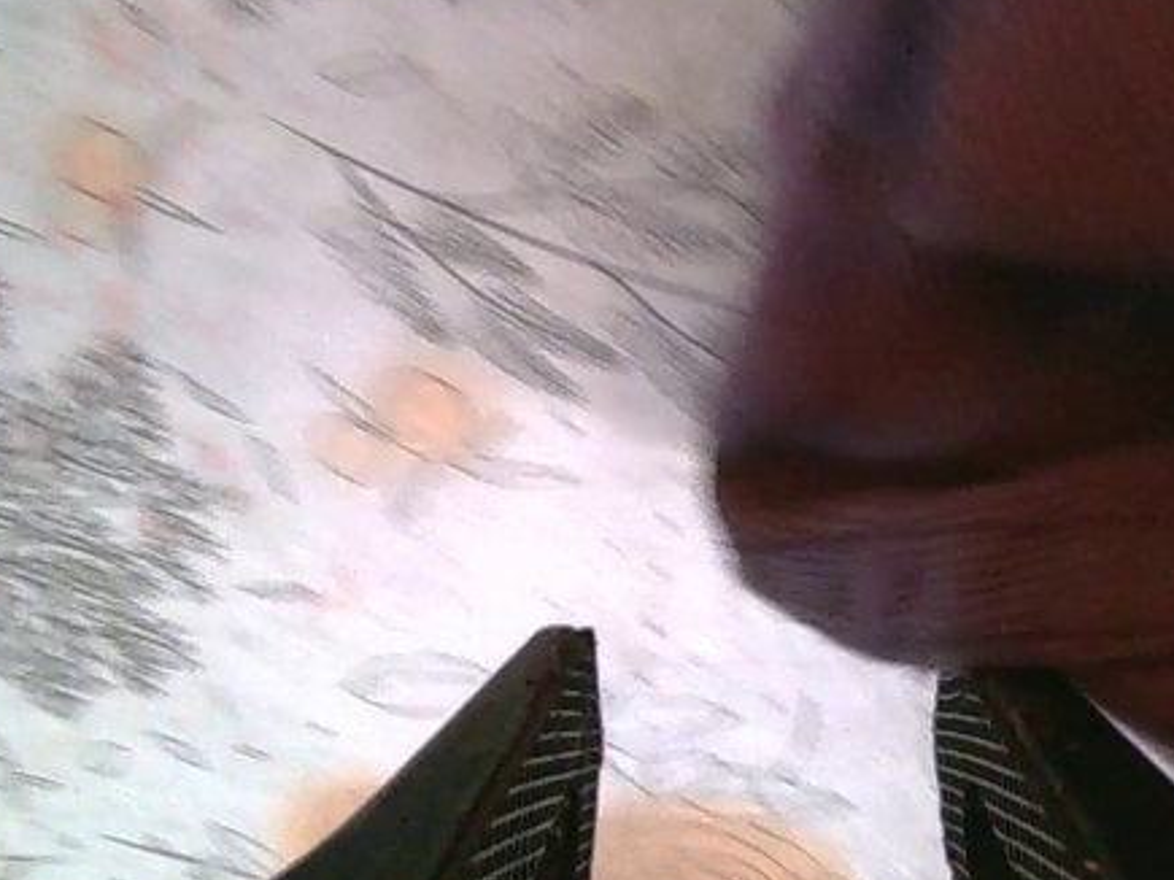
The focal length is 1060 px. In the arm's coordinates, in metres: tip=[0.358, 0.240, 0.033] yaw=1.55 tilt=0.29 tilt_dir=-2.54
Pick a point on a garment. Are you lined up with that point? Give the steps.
Garment: pixel (1169, 357)
Going straight down, the gripper lands at: (790, 596)
Gap right in the picture: about 0.032 m
Gap up in the picture: about 0.032 m
Picture right, in the arm's axes = (cos(yaw), sin(yaw)) = (cos(1.55), sin(1.55)) = (0.021, 1.000)
Picture up, in the arm's axes = (-sin(yaw), cos(yaw)) = (-1.000, 0.021)
Move = gap right * picture right + gap up * picture up = 0.032 * (0.021, 1.000) + 0.032 * (-1.000, 0.021) = (-0.031, 0.033) m
New position = tip + move = (0.358, 0.240) + (-0.031, 0.033) = (0.327, 0.273) m
Distance to move = sqrt((-0.031)^2 + 0.033^2) = 0.045 m
Lined up (within 0.02 m)? 0.045 >= 0.02, so no
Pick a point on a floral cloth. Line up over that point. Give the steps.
Floral cloth: pixel (338, 6)
Going straight down, the gripper lands at: (790, 596)
Gap right in the picture: about -0.047 m
Gap up in the picture: about 0.061 m
Picture right, in the arm's axes = (cos(yaw), sin(yaw)) = (cos(1.55), sin(1.55)) = (0.021, 1.000)
Picture up, in the arm's axes = (-sin(yaw), cos(yaw)) = (-1.000, 0.021)
Move = gap right * picture right + gap up * picture up = -0.047 * (0.021, 1.000) + 0.061 * (-1.000, 0.021) = (-0.062, -0.046) m
New position = tip + move = (0.358, 0.240) + (-0.062, -0.046) = (0.296, 0.194) m
Distance to move = sqrt((-0.062)^2 + (-0.046)^2) = 0.077 m
Lined up before the move (within 0.02 m)? 0.077 >= 0.02, so no
